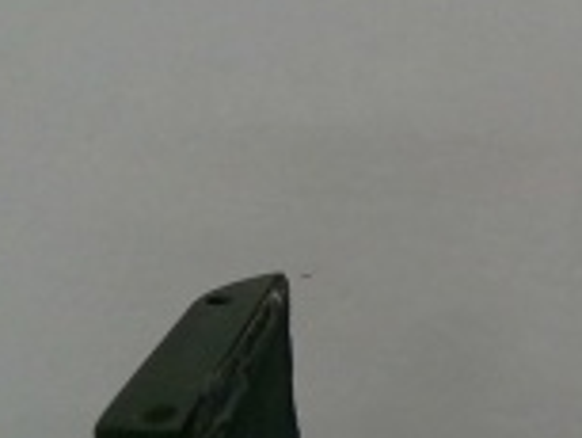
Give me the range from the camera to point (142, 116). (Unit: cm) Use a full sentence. Relative to the camera, point (142, 116) sits at a depth of 16.8 cm.
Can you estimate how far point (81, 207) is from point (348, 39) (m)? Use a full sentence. The direct distance between point (348, 39) and point (81, 207) works out to 0.062 m.
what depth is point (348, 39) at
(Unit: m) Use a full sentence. Point (348, 39) appears at a camera distance of 0.173 m.
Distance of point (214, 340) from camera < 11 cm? yes
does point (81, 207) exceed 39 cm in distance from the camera no
